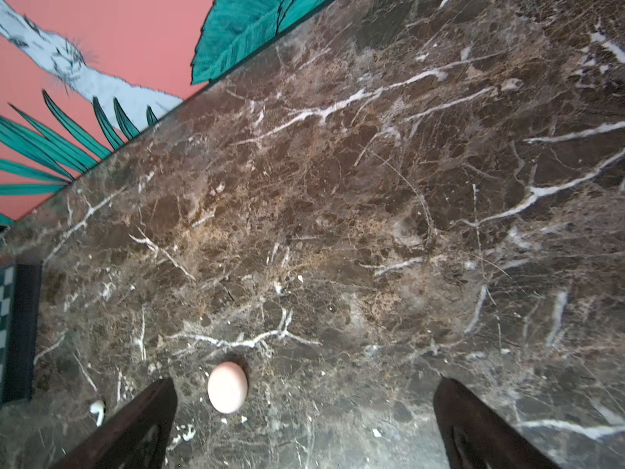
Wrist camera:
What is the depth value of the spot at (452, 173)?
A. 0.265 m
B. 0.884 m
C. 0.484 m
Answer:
A. 0.265 m
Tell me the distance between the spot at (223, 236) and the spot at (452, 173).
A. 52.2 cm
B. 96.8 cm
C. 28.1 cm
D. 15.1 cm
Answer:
C. 28.1 cm
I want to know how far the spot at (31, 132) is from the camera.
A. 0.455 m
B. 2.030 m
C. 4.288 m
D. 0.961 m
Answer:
A. 0.455 m
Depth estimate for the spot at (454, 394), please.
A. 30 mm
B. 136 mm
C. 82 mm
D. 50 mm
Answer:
C. 82 mm
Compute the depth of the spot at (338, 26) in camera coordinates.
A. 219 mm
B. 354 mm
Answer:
B. 354 mm
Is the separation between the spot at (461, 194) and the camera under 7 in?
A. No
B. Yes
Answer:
A. No
